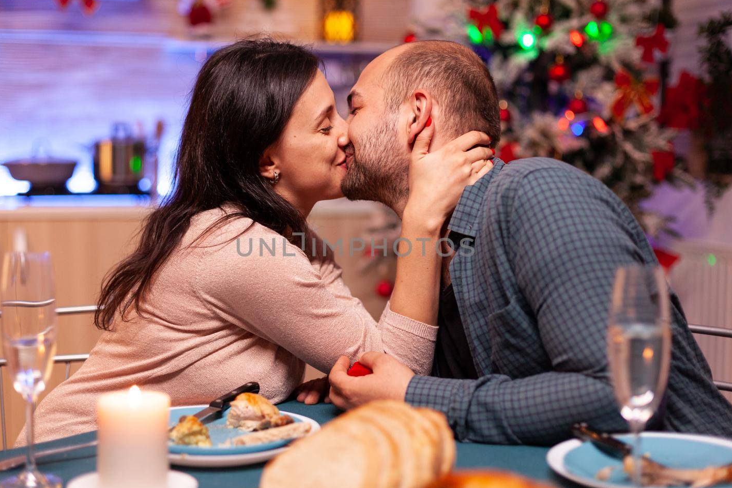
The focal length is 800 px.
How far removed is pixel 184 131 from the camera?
5.45ft

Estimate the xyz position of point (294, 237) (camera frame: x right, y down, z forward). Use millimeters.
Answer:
(-151, -14, 1699)

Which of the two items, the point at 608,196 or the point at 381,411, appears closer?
the point at 381,411

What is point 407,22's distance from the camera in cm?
412

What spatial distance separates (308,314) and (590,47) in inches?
89.1

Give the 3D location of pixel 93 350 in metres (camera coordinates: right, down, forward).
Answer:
(-0.54, 0.21, 1.58)

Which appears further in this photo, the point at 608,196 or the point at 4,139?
the point at 4,139

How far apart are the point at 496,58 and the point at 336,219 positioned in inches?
36.8

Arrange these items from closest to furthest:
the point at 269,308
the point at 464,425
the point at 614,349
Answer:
the point at 614,349, the point at 464,425, the point at 269,308

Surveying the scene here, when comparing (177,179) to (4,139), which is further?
(4,139)

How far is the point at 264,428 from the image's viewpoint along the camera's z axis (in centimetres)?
106

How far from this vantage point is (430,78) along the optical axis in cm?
162

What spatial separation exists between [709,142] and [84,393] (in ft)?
9.24

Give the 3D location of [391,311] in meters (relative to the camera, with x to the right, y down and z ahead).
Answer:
(0.05, 0.12, 1.45)

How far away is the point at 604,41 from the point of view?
322 centimetres

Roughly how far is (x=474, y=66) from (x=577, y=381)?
829 mm

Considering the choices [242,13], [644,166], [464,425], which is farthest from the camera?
[242,13]

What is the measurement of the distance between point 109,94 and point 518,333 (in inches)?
125

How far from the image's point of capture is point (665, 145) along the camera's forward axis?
10.4 ft

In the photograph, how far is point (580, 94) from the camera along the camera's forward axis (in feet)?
10.5

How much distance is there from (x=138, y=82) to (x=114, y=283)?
2577 mm

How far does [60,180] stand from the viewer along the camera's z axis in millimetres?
3371

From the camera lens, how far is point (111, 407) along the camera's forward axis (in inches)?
31.7
